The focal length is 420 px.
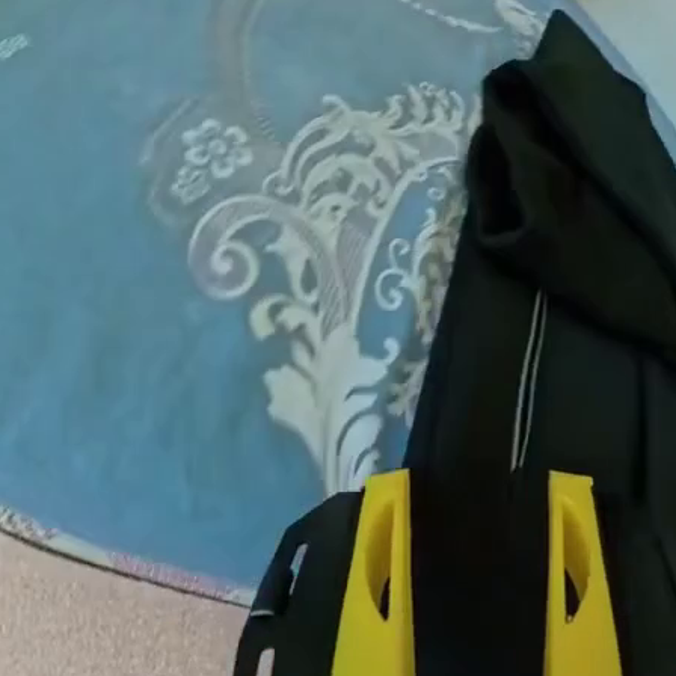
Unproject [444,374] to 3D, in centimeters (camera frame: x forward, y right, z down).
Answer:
(26.3, 6.6, 2.2)

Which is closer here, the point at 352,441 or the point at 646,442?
the point at 352,441

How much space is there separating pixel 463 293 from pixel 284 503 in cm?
18.1

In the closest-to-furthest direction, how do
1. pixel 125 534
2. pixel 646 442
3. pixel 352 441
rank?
pixel 125 534, pixel 352 441, pixel 646 442

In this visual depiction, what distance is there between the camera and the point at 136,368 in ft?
0.651

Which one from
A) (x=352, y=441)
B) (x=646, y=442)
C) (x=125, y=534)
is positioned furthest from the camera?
(x=646, y=442)

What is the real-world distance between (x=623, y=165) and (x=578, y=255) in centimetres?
16.9

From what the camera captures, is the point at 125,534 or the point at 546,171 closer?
the point at 125,534

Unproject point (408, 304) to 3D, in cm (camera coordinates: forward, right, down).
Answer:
(27.1, 4.3, -2.2)

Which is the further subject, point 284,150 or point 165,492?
point 284,150

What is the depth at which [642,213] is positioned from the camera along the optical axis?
373mm

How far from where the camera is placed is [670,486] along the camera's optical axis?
36.5cm

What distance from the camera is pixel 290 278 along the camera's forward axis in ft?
0.811

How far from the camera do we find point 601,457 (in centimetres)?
31.4

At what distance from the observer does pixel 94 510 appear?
6.90 inches

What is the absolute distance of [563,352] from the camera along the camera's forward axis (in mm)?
330

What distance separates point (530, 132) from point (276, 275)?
0.296 m

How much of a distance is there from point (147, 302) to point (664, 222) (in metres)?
0.488

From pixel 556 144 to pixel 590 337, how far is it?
203 millimetres

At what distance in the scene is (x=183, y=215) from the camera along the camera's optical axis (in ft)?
0.760

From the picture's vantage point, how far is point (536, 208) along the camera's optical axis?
0.989 ft

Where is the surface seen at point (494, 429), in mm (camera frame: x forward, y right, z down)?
(267, 104, 59)

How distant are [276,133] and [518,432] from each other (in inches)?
10.24
